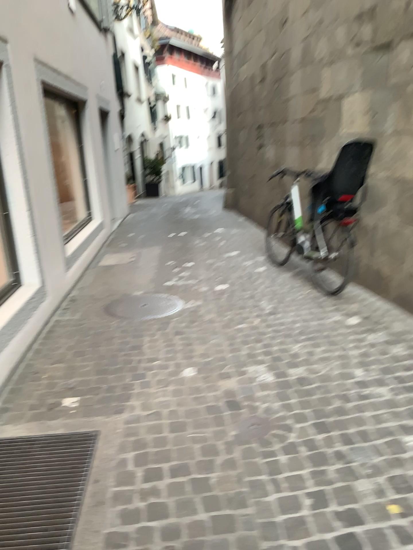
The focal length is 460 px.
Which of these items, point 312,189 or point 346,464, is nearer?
point 346,464

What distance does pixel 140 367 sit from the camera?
3.07 meters

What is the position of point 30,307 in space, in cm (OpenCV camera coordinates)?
(-135, 26, 349)

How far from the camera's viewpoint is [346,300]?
12.7ft

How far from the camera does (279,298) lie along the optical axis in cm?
411

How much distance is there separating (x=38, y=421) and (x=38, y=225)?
1.84 meters

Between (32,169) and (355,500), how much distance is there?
3278mm

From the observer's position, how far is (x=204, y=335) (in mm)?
3496

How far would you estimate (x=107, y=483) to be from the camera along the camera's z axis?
2.06 metres

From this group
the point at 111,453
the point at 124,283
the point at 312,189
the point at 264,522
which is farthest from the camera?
the point at 124,283

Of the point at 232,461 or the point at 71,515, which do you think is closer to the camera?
the point at 71,515

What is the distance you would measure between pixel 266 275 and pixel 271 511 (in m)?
3.15

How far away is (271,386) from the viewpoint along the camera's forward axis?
272 centimetres

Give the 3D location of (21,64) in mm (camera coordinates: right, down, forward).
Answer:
(-1461, -1645, 3605)

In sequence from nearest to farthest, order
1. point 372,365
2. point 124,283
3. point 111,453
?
point 111,453 < point 372,365 < point 124,283

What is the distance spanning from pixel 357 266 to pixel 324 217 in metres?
0.52

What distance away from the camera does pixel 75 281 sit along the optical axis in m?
4.77

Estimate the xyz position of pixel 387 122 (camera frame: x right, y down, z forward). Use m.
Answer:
(1.43, -1.20, 3.64)

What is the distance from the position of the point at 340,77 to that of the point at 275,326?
2.58 m

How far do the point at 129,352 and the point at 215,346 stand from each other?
24.4 inches

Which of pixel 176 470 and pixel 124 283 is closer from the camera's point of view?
pixel 176 470

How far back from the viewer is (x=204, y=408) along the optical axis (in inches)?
101

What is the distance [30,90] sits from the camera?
12.4ft
